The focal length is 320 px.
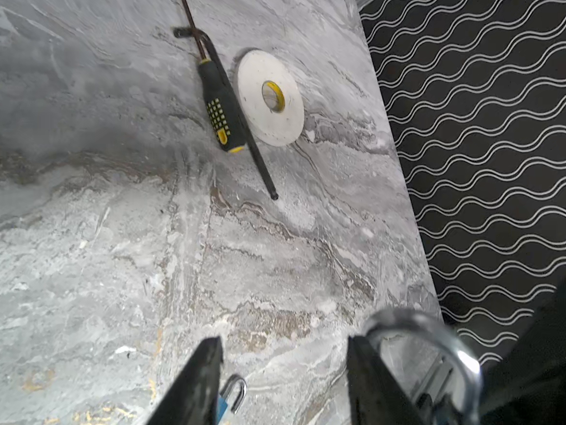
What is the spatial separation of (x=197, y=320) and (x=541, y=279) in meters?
0.598

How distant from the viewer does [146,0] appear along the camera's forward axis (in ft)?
0.996

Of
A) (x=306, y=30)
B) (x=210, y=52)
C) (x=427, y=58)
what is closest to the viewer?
(x=210, y=52)

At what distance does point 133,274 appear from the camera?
26.4 centimetres

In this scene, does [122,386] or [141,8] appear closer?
[122,386]

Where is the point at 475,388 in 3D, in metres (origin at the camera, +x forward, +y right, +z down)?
(0.091, 0.051, 0.042)

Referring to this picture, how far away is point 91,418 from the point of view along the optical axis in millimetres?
234

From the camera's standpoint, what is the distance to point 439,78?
0.643 m

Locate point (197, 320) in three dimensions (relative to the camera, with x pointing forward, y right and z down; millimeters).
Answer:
(297, -75, 85)

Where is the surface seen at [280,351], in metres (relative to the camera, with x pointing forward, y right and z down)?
(0.359, -0.003, 0.133)

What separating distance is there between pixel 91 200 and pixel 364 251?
1.264 feet

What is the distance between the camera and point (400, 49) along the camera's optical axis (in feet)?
2.263

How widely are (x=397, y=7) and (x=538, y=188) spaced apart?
0.452m

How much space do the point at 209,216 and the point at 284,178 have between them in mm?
122

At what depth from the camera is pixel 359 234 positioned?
511mm

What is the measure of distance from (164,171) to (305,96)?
260mm

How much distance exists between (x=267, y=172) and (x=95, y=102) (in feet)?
0.607

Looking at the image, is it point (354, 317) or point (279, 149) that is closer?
point (279, 149)

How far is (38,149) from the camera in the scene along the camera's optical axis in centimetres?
22.8

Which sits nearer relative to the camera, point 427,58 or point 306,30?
point 306,30

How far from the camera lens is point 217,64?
13.67 inches

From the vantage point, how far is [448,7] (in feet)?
1.995

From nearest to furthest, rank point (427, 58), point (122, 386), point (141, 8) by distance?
point (122, 386), point (141, 8), point (427, 58)
